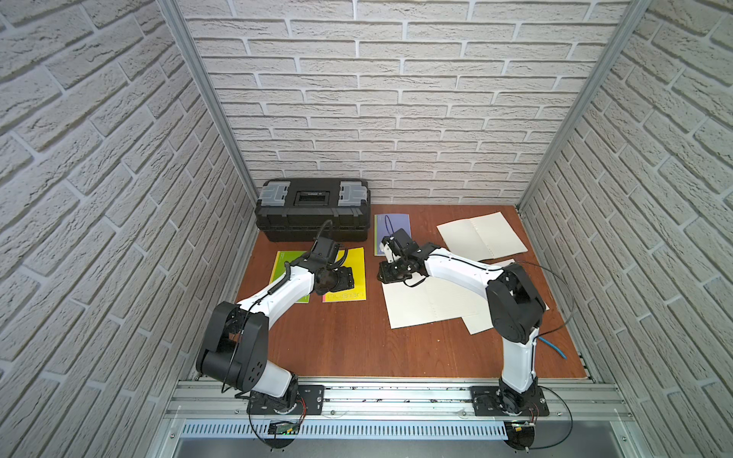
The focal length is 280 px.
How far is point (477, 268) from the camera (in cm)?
57.3
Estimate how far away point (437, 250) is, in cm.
67.8
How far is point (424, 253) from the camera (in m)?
0.686
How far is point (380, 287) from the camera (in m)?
0.976
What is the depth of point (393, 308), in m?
0.927
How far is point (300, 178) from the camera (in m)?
1.148
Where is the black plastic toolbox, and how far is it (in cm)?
(291, 209), 97.1 cm
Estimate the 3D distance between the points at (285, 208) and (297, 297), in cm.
47.0
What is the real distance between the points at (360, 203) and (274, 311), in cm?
56.9
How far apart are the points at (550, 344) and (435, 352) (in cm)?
35.7
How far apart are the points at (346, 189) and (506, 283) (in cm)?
66.6
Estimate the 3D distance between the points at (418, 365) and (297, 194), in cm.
70.2
